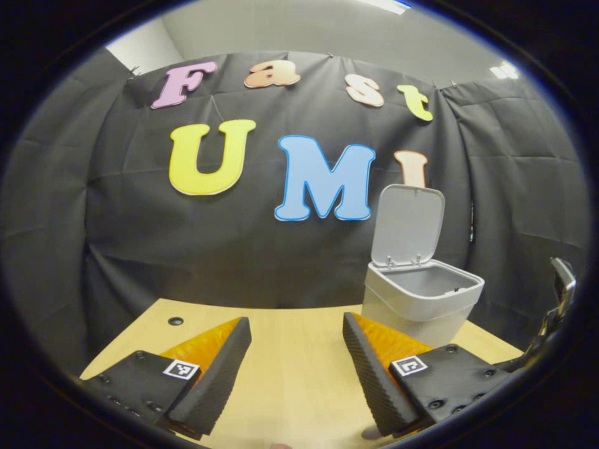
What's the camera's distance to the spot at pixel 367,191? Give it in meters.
Estimated at 0.690 m.
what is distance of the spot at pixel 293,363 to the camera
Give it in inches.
It's about 16.9 in away.
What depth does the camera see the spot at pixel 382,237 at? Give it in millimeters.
Looks like 410 mm.
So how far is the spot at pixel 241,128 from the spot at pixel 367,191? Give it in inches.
Somewhere around 20.2 in.
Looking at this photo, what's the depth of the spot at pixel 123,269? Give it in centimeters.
It's 59.5 cm away.
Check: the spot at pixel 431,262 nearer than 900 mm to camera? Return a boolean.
true
